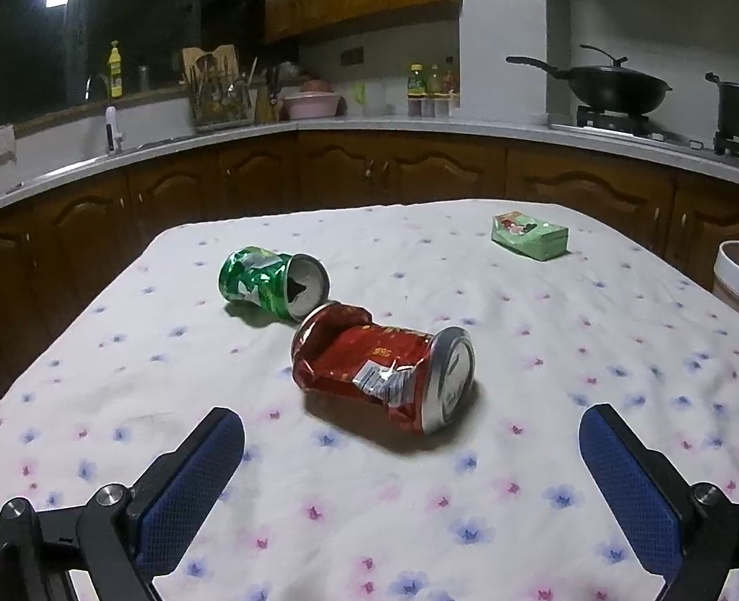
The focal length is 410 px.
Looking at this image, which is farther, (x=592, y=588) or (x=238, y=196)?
(x=238, y=196)

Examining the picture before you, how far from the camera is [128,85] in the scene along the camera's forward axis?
1.463 meters

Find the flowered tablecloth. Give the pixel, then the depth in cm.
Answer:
(428, 572), 13.8 cm

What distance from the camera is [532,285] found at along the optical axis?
1.202ft

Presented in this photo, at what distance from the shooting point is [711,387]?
20.4 cm

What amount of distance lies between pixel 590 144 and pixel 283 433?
0.948 m

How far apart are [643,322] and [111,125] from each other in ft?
6.040

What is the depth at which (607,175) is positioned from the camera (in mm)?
831

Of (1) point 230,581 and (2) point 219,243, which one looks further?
(2) point 219,243

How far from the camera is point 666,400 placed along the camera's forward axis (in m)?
0.203

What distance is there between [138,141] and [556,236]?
1.783m

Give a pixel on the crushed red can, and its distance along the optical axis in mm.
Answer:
(385, 378), 196 mm

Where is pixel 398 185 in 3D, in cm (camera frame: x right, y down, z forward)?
(9.1, -37.7, 129.8)

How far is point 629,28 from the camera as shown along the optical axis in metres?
0.986

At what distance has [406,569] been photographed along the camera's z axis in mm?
140

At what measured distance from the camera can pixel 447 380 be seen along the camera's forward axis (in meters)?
0.202

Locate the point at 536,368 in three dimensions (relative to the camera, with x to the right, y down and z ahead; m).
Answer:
(0.111, 0.046, 0.252)

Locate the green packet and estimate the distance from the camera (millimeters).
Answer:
(529,235), 433 millimeters

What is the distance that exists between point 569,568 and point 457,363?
121mm

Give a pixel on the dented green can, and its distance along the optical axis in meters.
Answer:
(271, 282), 0.306 meters

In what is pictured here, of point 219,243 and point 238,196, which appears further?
point 238,196
